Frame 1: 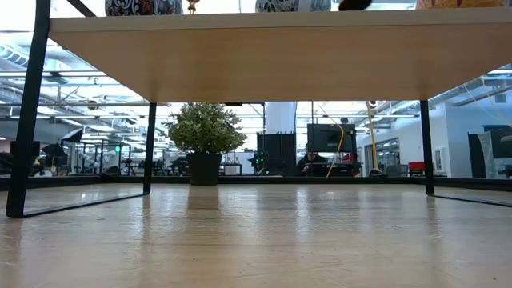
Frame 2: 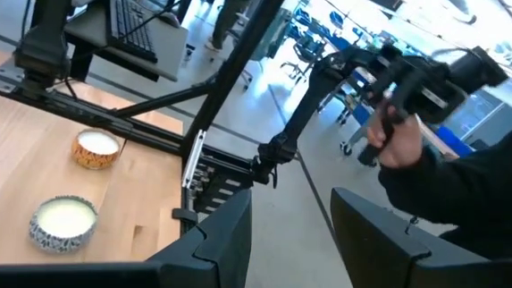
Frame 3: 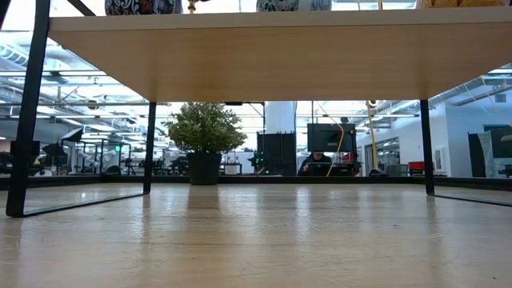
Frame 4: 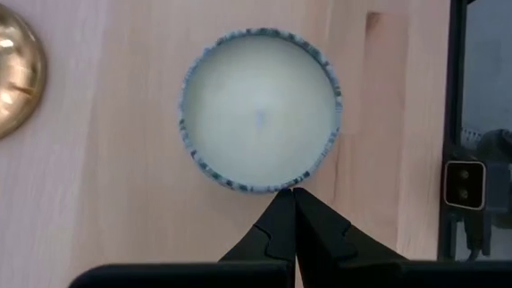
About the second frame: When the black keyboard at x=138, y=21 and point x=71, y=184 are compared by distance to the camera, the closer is point x=71, y=184.
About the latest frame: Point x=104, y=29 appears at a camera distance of 141 mm.
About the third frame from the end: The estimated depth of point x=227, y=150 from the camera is 2692 mm.
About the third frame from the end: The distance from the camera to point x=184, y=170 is 754 mm.
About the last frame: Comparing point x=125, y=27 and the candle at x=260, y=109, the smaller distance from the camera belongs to the candle at x=260, y=109.
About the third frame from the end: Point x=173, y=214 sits 640 mm from the camera.
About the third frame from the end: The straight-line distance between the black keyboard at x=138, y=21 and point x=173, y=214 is 811 mm.
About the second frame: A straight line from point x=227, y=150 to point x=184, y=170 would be 1940 mm long.
